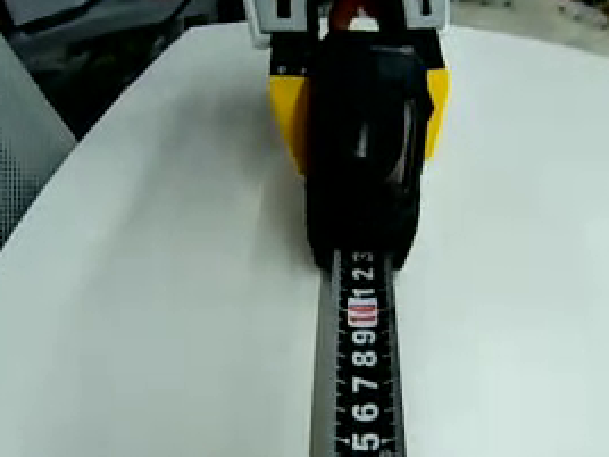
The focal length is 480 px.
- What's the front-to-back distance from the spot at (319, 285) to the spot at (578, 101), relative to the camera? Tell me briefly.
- Around 16cm, I think.
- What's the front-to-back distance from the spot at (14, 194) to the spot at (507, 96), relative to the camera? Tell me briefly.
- Around 7cm, I think.
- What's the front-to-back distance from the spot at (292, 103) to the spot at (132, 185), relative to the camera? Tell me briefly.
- Around 6cm, I think.
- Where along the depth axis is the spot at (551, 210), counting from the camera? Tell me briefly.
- Somewhere near 24cm.
